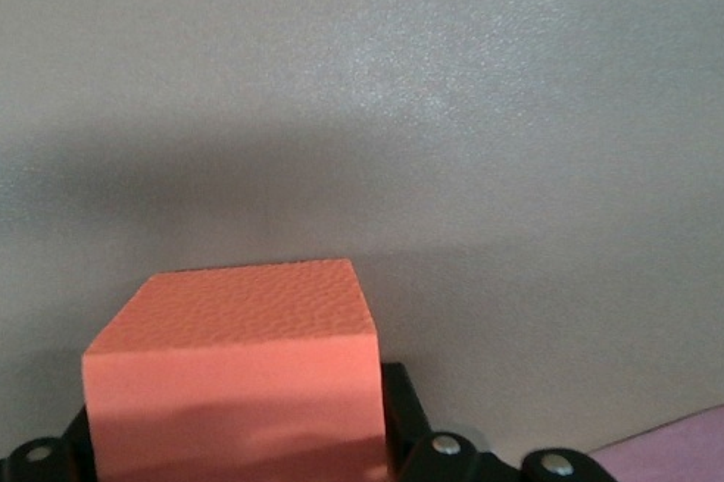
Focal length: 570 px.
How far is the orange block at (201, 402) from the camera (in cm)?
11.6
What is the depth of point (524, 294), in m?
0.17
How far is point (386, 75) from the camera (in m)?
0.16
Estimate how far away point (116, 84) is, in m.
0.17
